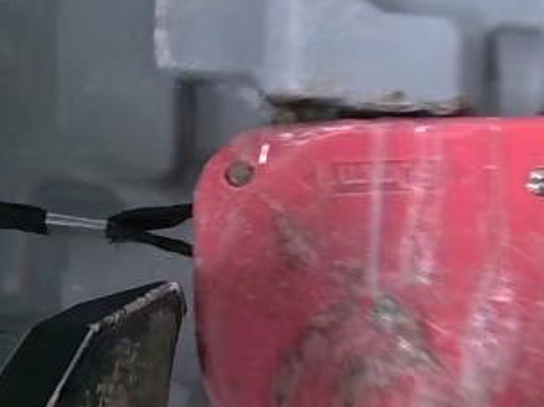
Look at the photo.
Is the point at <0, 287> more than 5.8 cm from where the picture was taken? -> yes
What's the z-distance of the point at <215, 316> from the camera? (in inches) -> 3.8 in or so.
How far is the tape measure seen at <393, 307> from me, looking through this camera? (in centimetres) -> 9.7 cm.
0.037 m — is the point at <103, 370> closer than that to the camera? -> no
